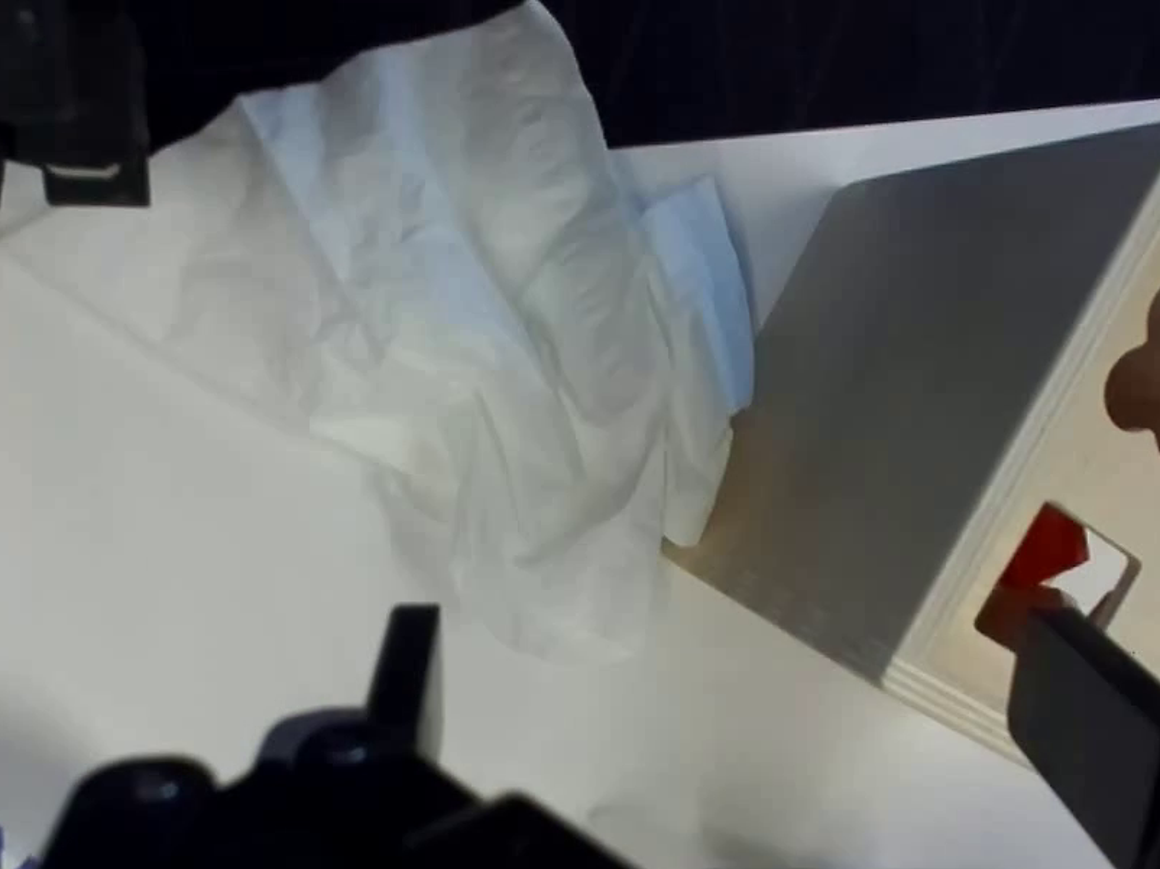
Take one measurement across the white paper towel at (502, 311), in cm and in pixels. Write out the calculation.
True size ~ 18.8 cm
Edges: (238, 101), (718, 482)
Size in pixels = sqrt((718 - 238)**2 + (482 - 101)**2) = 613 px
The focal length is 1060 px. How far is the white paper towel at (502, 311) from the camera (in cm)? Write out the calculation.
Distance = focal length * true size / size in pixels = 1060 * 18.8 / 613 = 32.5 cm
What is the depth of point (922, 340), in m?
0.293
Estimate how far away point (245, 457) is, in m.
0.318
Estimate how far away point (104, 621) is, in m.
0.317
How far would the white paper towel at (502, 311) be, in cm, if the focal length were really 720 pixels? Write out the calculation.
Distance = focal length * true size / size in pixels = 720 * 18.8 / 613 = 22.1 cm
